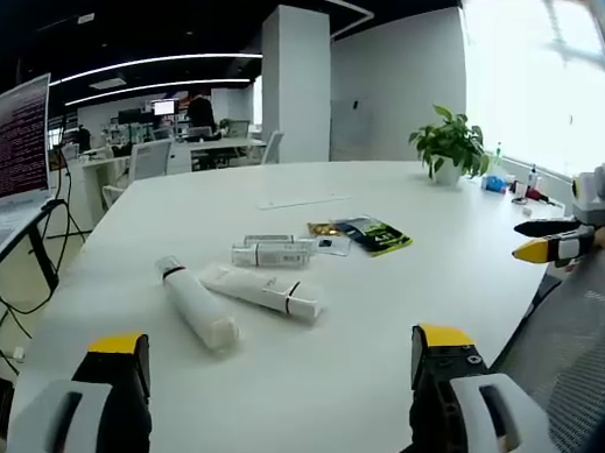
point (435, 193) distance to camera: 83 centimetres
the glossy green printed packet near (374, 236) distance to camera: 49 centimetres
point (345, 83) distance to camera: 362 centimetres
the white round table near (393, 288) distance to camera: 34 centimetres
